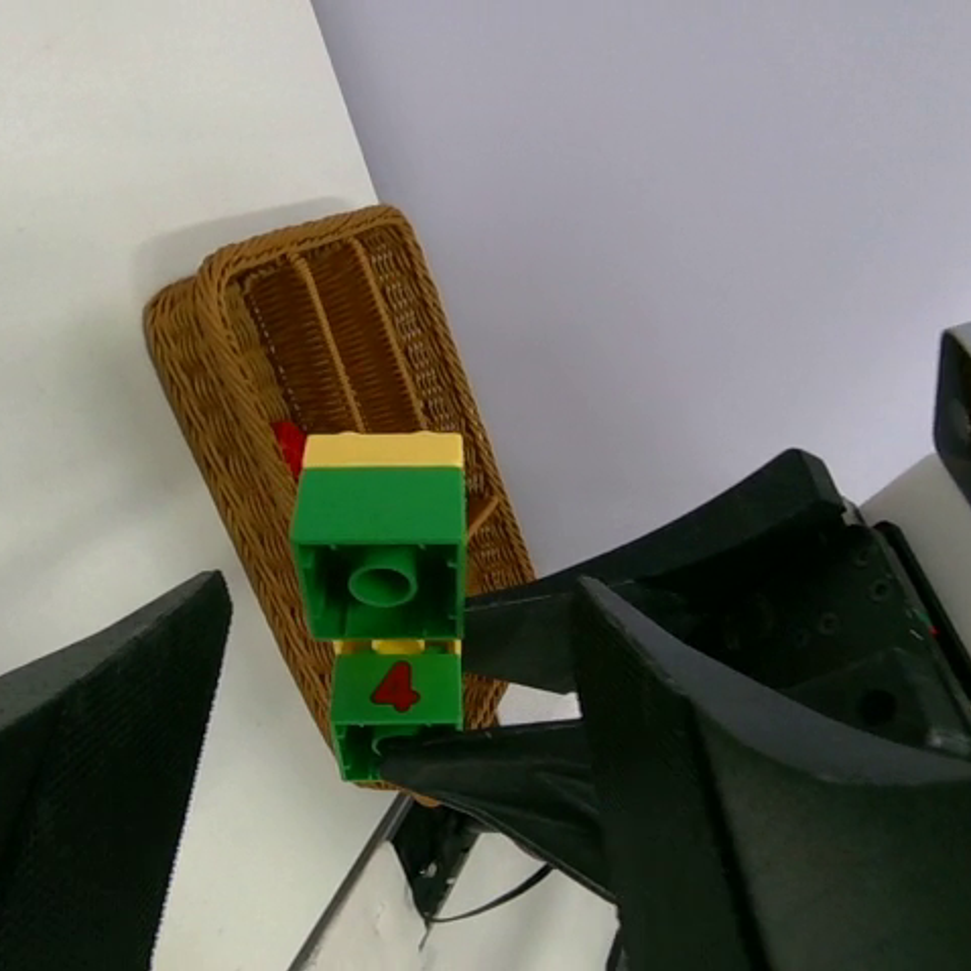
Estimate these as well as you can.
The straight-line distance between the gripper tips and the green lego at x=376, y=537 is 1.4 cm.
